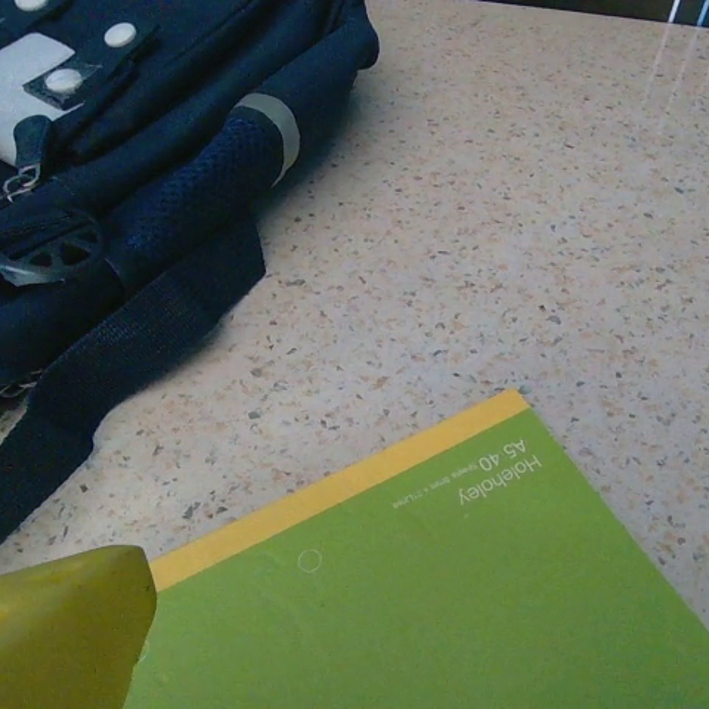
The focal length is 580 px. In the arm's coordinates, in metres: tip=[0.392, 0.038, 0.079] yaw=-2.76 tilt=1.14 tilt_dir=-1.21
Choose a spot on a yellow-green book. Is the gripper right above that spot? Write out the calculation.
Yellow-green book: pixel (440, 591)
Spot straight below the gripper: (425, 663)
Offset right in the image ≈ 0.004 m
Offset up in the image ≈ 0.018 m
Image right, in the arm's axes = (cos(yaw), sin(yaw)) = (cos(-2.76), sin(-2.76)) = (-0.928, -0.372)
Image up, in the arm's axes = (-sin(yaw), cos(yaw)) = (0.372, -0.928)
Move = offset right × image right + offset up × image up = 0.004 × (-0.928, -0.372) + 0.018 × (0.372, -0.928) = (0.003, -0.018) m
New position = tip + move = (0.392, 0.038) + (0.003, -0.018) = (0.395, 0.020) m
Distance to move = √(0.003² + (-0.018)²) = 0.018 m
Lined up (within 0.02 m)? 0.018 < 0.02, so yes
